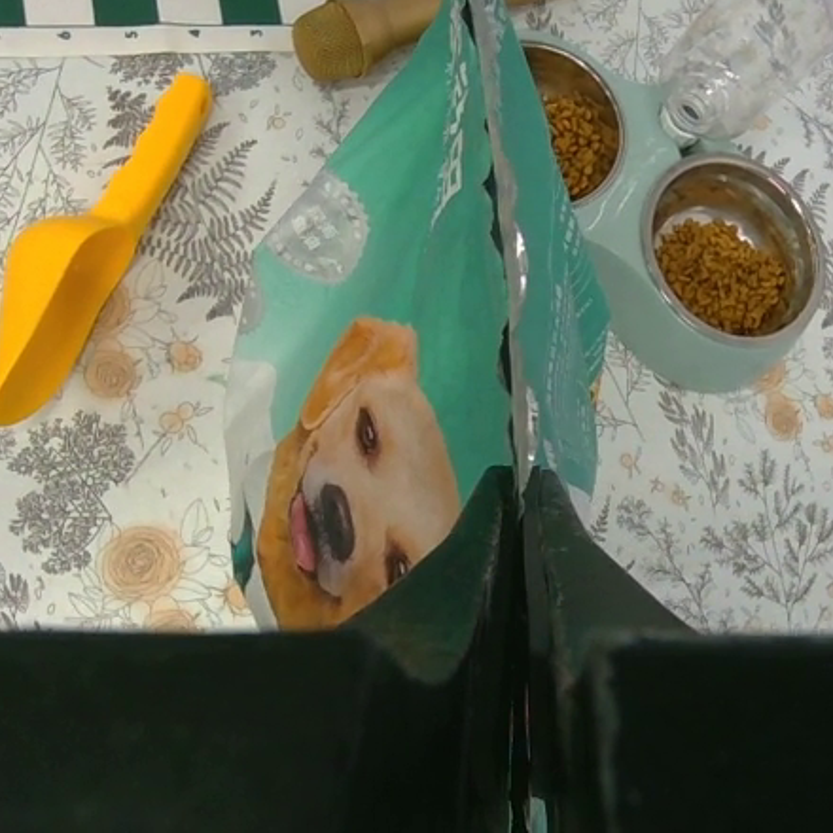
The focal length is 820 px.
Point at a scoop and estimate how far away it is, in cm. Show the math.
Pixel: (69, 256)
Endpoints: (42, 220), (127, 266)
Span in pixels = √((127 - 42)² + (266 - 220)²) = 97 px
Actual span ≈ 4.9 cm
Depth = focal length · actual span / span in pixels = 820 · 4.9 / 97 = 41.4 cm
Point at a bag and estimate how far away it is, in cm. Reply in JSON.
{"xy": [398, 313], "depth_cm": 21.2}
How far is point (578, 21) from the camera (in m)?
0.60
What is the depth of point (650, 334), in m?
0.53
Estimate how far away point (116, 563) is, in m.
0.43
